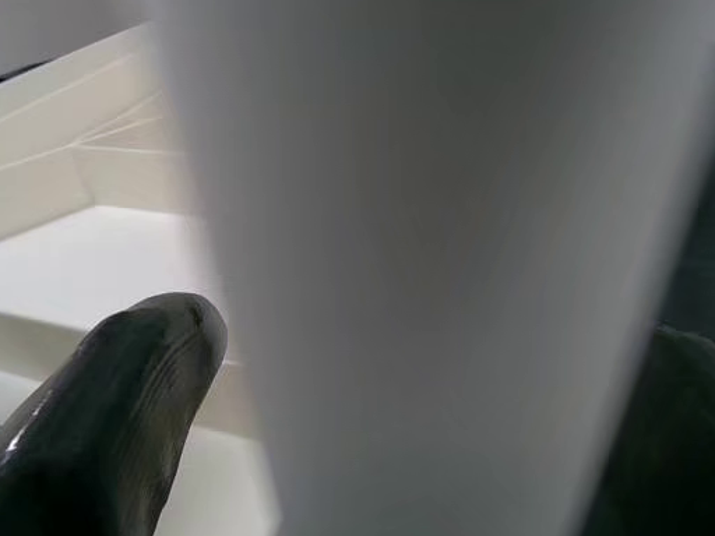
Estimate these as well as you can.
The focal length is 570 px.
- Depth of the point at (x=197, y=401) from the viewer? (in m) Just the number.
= 0.078
- If I'm looking through this camera, how far away is the point at (x=90, y=383)? (in m) Just the number.
= 0.063
- Which of the point at (x=219, y=36) and the point at (x=201, y=335) is at the front, depth-wise?
= point at (x=219, y=36)
- Estimate how far the point at (x=219, y=36) lies from the point at (x=201, y=335) in the physical scene. (in m) Just the number.
= 0.047
